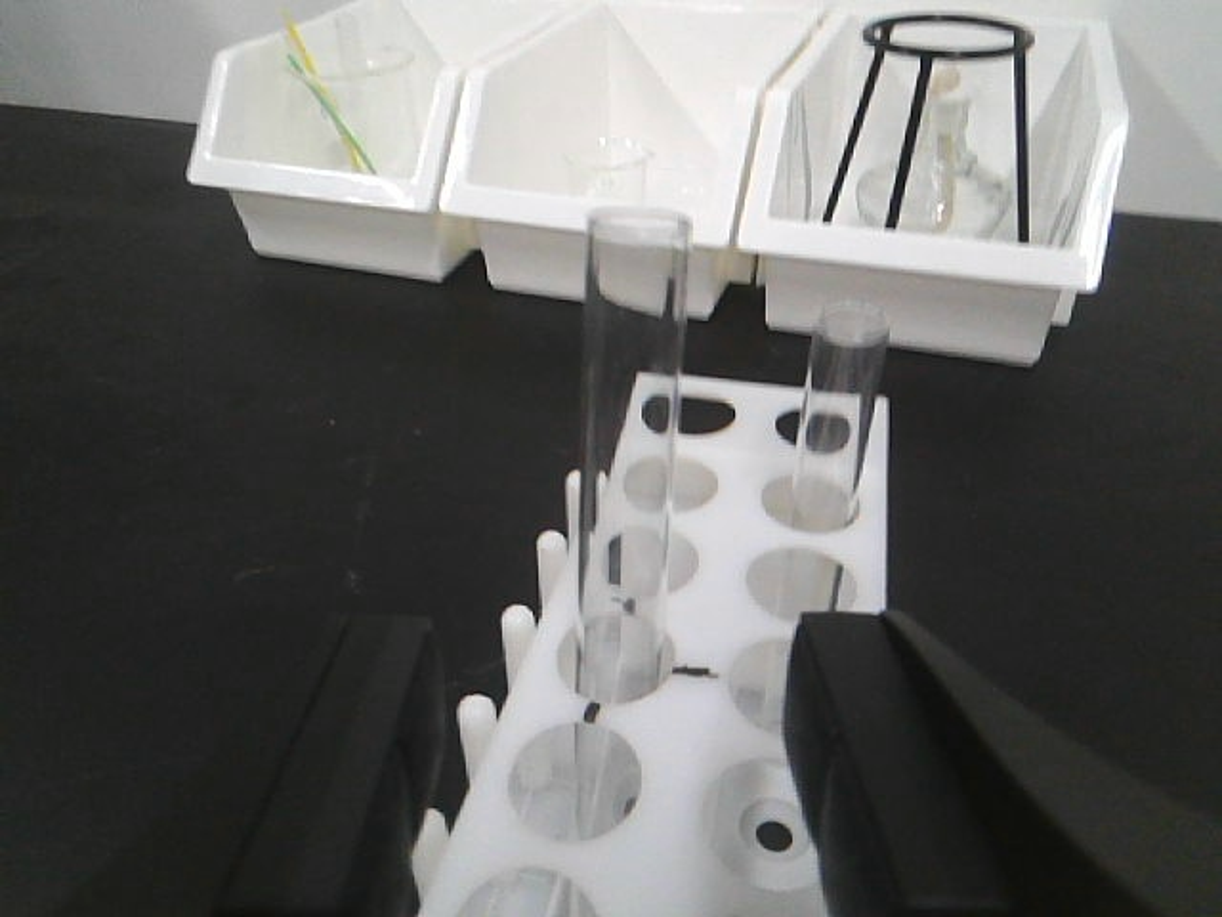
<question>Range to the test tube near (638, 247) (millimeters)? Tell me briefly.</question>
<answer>The distance from the camera to the test tube near (638, 247) is 153 millimeters.</answer>
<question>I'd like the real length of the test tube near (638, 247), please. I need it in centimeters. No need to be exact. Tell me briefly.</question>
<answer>Physically, the test tube near (638, 247) is about 9 centimeters in length.</answer>
